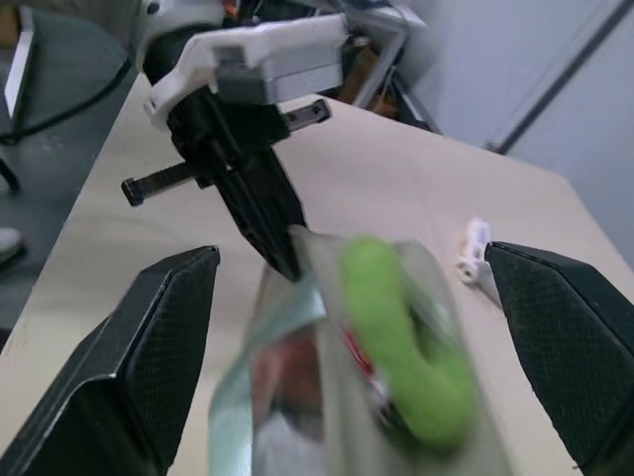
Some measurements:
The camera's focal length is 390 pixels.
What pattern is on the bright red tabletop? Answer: The tabletop isn't red; it's plain pale beige
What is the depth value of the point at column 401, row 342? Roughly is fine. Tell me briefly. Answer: Approximately 14 centimetres.
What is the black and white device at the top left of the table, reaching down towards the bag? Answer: Another robot gripper or arm
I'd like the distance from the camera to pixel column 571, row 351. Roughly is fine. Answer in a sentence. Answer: The camera is 7 centimetres from pixel column 571, row 351.
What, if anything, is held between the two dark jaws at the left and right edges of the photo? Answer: Nothing; they are open
